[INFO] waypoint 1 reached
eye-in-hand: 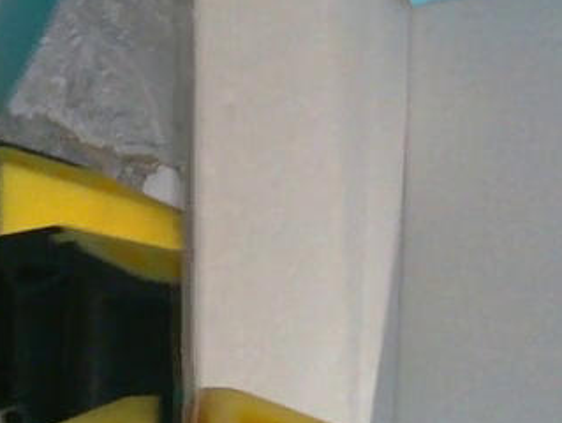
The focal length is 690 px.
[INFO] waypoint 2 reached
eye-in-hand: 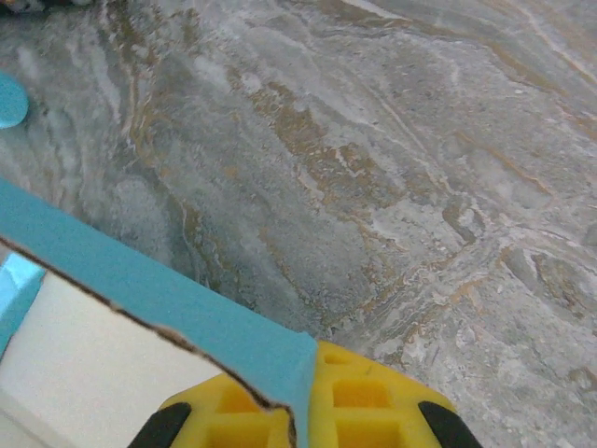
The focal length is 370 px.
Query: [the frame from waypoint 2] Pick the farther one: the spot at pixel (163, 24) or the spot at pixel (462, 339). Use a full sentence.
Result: Seen from the camera, of the spot at pixel (163, 24) and the spot at pixel (462, 339) the further one is the spot at pixel (163, 24).
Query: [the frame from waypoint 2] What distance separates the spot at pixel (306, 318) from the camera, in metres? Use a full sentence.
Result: The estimated depth of the spot at pixel (306, 318) from the camera is 0.222 m.
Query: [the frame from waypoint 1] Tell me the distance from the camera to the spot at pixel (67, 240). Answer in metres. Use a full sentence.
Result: From the lens, the spot at pixel (67, 240) is about 0.118 m away.
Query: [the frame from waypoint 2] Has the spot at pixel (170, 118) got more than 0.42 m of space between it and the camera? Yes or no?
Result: No.
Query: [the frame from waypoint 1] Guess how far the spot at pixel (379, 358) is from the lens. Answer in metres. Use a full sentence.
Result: The spot at pixel (379, 358) is at a depth of 0.242 m.
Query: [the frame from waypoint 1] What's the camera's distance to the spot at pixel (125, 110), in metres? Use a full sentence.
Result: Relative to the camera, the spot at pixel (125, 110) sits at a depth of 0.274 m.
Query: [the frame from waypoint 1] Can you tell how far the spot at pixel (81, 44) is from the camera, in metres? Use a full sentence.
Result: The estimated depth of the spot at pixel (81, 44) from the camera is 0.273 m.
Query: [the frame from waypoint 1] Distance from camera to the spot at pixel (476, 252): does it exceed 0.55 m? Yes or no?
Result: No.
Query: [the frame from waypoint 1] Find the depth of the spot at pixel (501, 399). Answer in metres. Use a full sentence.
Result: From where the picture was taken, the spot at pixel (501, 399) is about 0.241 m away.
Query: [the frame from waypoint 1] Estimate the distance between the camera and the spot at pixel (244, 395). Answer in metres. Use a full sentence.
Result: The z-distance from the camera to the spot at pixel (244, 395) is 0.090 m.
